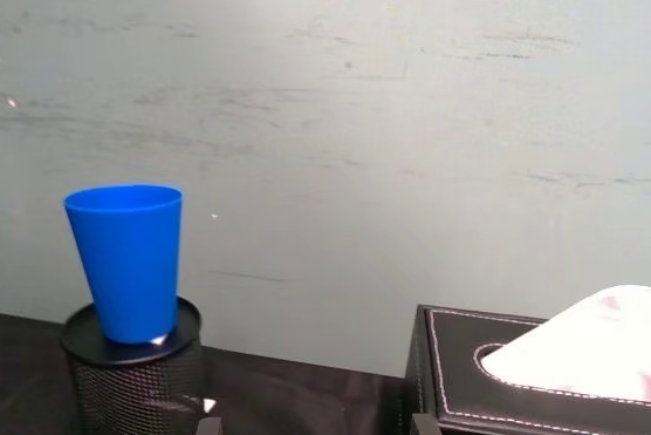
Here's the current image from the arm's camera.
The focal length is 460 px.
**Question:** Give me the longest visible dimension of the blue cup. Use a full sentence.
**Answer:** The maximum extent of the blue cup is roughly 0.095 m.

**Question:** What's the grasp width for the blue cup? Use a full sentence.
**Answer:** The real width of the blue cup is roughly 0.052 m.

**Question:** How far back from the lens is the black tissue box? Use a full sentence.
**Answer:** The distance from the camera to the black tissue box is 0.240 m.

